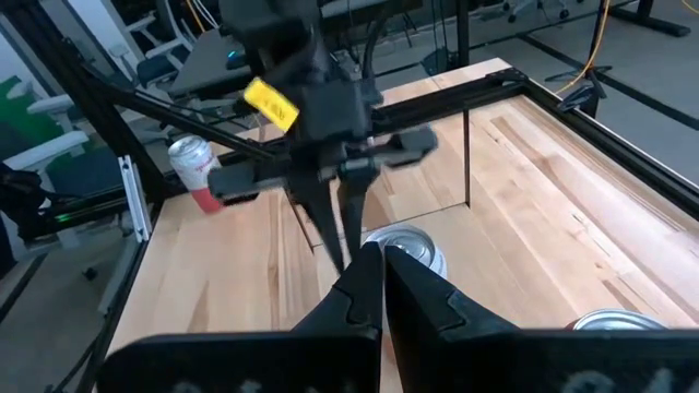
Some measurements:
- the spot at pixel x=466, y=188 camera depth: 19 inches
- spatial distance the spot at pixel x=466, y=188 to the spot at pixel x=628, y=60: 103 inches
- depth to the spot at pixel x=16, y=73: 97 inches
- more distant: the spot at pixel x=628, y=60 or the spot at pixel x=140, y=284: the spot at pixel x=628, y=60
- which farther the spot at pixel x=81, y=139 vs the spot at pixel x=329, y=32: the spot at pixel x=81, y=139
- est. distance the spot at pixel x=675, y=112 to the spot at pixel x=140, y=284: 96 inches
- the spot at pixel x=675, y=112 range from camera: 72 inches
